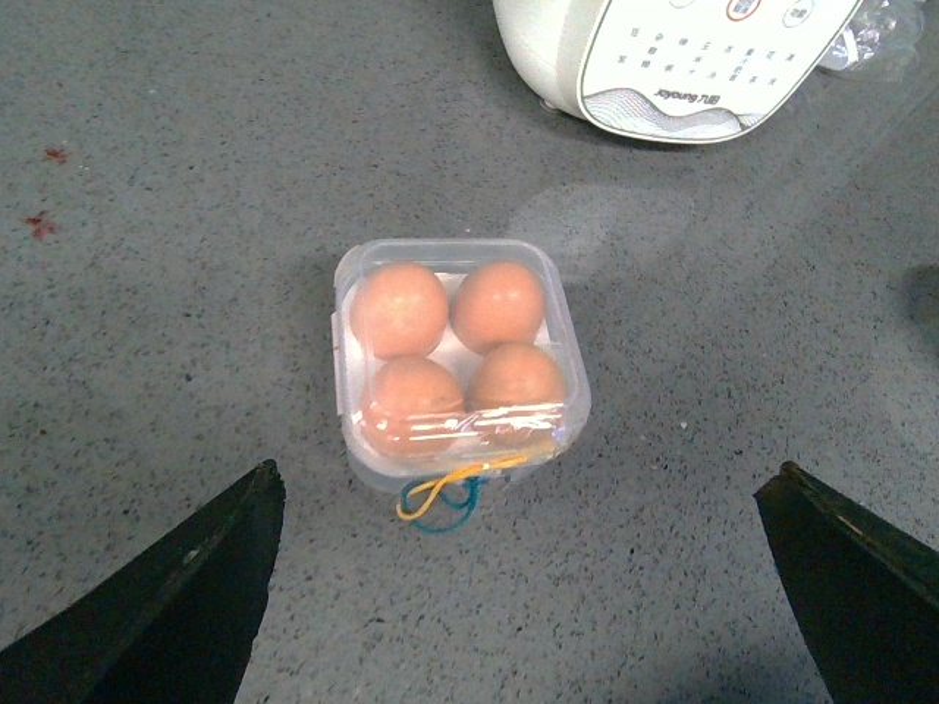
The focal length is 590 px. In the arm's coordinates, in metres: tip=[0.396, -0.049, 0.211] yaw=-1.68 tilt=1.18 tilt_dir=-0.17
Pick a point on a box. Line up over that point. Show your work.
Box: pixel (477, 433)
Going straight down, the gripper lands at: (416, 661)
Gap right in the image ≈ 0.013 m
Gap up in the image ≈ 0.069 m
Image right, in the arm's axes = (cos(yaw), sin(yaw)) = (cos(-1.68), sin(-1.68)) = (-0.109, -0.994)
Image up, in the arm's axes = (-sin(yaw), cos(yaw)) = (0.994, -0.109)
Move = gap right * image right + gap up * image up = 0.013 * (-0.109, -0.994) + 0.069 * (0.994, -0.109) = (0.067, -0.020) m
Target = tip + move = (0.396, -0.049) + (0.067, -0.020) = (0.463, -0.069) m
Distance to move = sqrt(0.067^2 + (-0.020)^2) = 0.070 m
Already lined up (within 0.02 m)? 0.070 >= 0.02, so no
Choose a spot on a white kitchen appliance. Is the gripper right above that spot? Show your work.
White kitchen appliance: pixel (696, 72)
Going straight down, the gripper lands at: (416, 661)
Gap right in the image ≈ 0.137 m
Gap up in the image ≈ 0.308 m
Image right, in the arm's axes = (cos(yaw), sin(yaw)) = (cos(-1.68), sin(-1.68)) = (-0.109, -0.994)
Image up, in the arm's axes = (-sin(yaw), cos(yaw)) = (0.994, -0.109)
Move = gap right * image right + gap up * image up = 0.137 * (-0.109, -0.994) + 0.308 * (0.994, -0.109) = (0.291, -0.170) m
Target = tip + move = (0.396, -0.049) + (0.291, -0.170) = (0.687, -0.219) m
Distance to move = sqrt(0.291^2 + (-0.170)^2) = 0.337 m
Lined up (within 0.02 m)? 0.337 >= 0.02, so no
